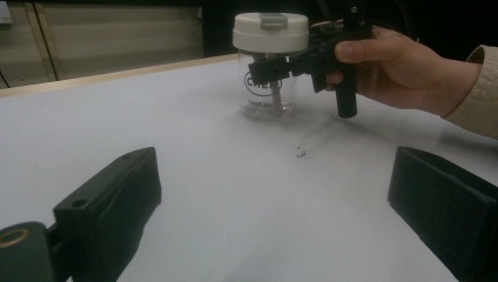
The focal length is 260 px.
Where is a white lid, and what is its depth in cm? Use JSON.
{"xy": [270, 31], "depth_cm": 24.8}
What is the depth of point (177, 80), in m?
0.41
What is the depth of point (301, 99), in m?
0.39
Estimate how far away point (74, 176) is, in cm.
20.2
